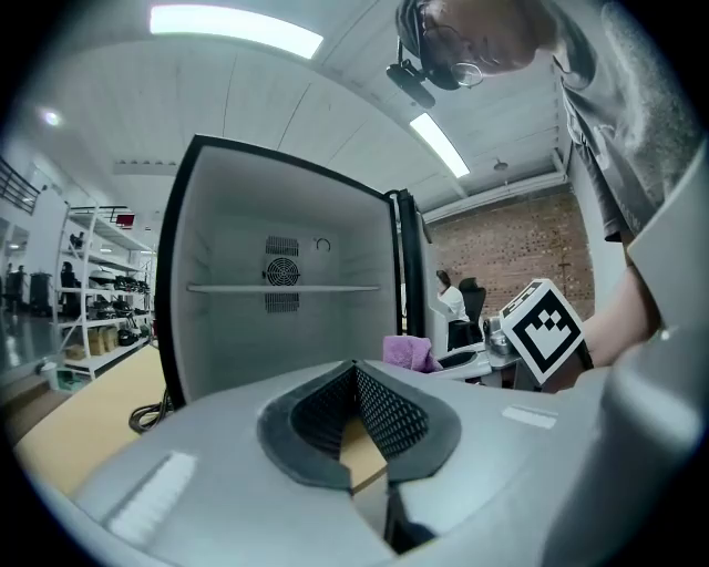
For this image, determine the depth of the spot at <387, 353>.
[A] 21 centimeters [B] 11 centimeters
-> [A]
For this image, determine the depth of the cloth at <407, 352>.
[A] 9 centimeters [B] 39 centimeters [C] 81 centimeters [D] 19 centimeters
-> [D]
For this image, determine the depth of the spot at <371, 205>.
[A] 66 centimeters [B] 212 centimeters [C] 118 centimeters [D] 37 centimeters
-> [D]
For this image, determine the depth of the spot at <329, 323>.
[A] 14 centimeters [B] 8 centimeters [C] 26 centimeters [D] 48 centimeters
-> [D]
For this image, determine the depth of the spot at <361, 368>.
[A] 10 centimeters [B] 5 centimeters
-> [A]
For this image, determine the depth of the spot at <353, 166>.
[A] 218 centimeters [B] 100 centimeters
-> [A]
